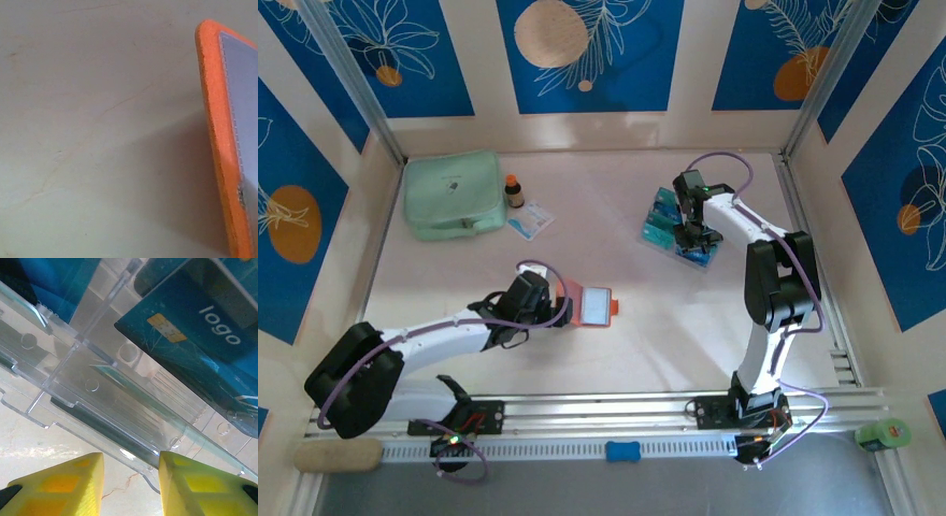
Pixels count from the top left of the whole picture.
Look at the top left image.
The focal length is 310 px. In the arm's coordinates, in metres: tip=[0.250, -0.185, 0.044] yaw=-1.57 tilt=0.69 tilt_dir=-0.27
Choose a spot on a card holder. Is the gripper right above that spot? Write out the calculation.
Card holder: pixel (255, 150)
Going straight down, the gripper lands at: (116, 230)
Offset right in the image: about 0.039 m
Offset up in the image: about 0.027 m
Image right, in the arm's axes = (cos(yaw), sin(yaw)) = (cos(-1.57), sin(-1.57)) = (0.001, -1.000)
Image up, in the arm's axes = (-sin(yaw), cos(yaw)) = (1.000, 0.001)
Move = offset right * image right + offset up * image up = 0.039 * (0.001, -1.000) + 0.027 * (1.000, 0.001) = (0.027, -0.039) m
Target = tip + move = (0.250, -0.185) + (0.027, -0.039) = (0.277, -0.224) m
Distance to move = sqrt(0.027^2 + (-0.039)^2) = 0.047 m
Lined up (within 0.02 m)? 0.047 >= 0.02, so no
